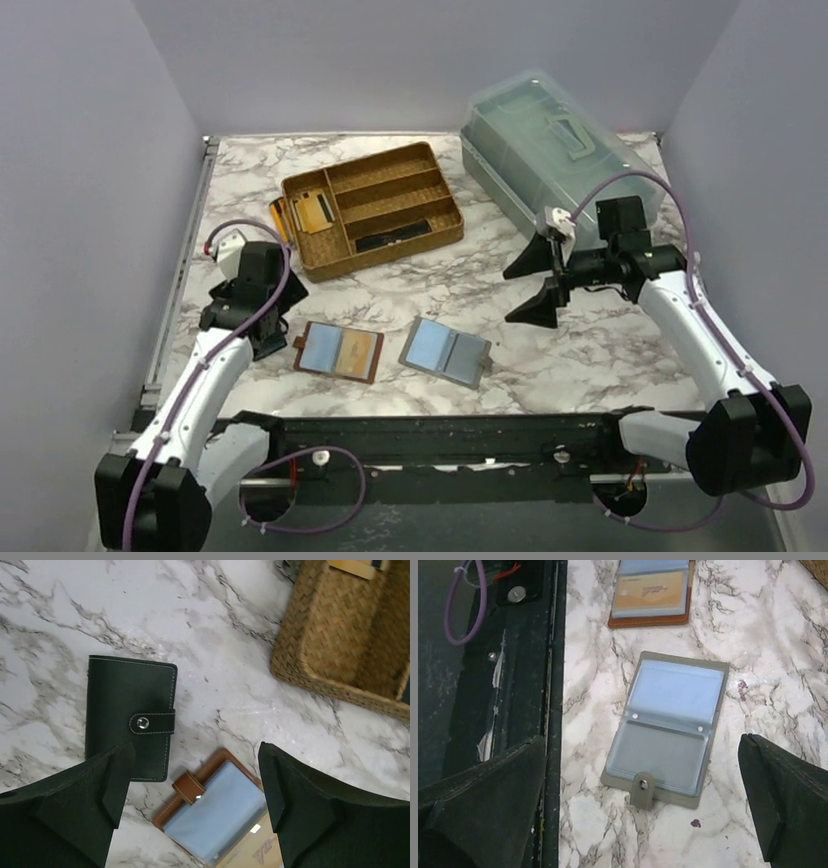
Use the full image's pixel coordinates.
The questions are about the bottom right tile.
Input: Please estimate the real-world length of the open grey holder near (667, 728), taking its longest visible dimension. Tell me briefly.
Output: Lengthwise, the open grey holder near (667, 728) comes in at around 0.172 meters.
Input: I'm curious how wide the open grey holder near (667, 728) is. Tell me briefly.
Output: The real-world width of the open grey holder near (667, 728) is close to 0.099 meters.
